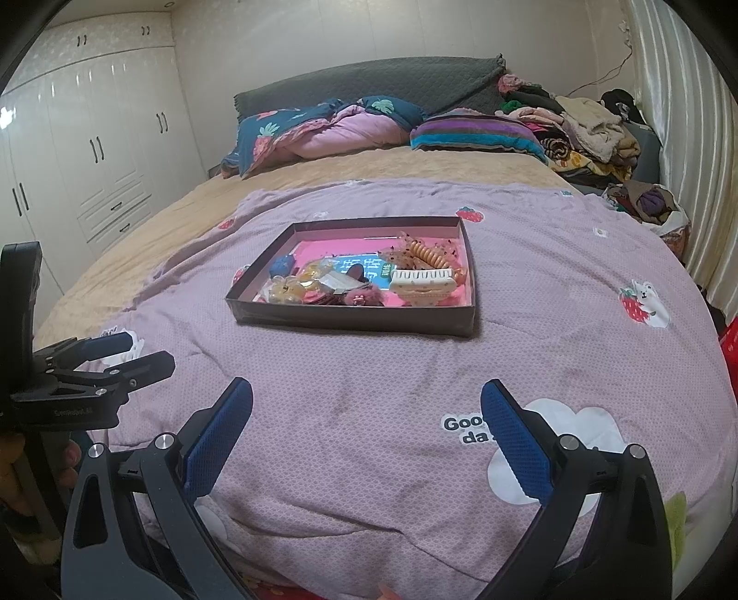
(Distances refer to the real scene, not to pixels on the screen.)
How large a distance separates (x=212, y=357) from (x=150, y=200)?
98.55 inches

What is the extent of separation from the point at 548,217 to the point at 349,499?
22.58 inches

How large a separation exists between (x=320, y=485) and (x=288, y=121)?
1.484 m

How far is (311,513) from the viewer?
175 millimetres

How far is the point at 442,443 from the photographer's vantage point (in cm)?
19.8

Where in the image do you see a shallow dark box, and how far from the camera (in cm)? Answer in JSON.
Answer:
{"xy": [350, 319], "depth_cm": 30.0}

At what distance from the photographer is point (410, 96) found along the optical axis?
160.9cm

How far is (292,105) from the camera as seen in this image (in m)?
1.768

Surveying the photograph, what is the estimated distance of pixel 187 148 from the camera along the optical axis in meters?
2.114

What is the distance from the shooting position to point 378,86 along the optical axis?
5.302 feet

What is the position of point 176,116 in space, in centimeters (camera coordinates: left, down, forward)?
(186.7, -183.9, 185.2)

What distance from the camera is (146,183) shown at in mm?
1755

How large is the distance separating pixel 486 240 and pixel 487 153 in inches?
33.75

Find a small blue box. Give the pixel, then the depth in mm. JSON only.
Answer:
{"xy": [281, 265], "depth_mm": 399}

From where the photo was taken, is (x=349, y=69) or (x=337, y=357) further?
(x=349, y=69)

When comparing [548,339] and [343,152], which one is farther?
[343,152]

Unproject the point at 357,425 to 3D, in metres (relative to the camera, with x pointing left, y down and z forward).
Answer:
(0.008, 0.102, 0.223)

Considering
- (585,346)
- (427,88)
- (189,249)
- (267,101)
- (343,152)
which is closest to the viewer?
(585,346)

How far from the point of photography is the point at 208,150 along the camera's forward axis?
7.385ft

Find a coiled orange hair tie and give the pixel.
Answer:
[426,255]
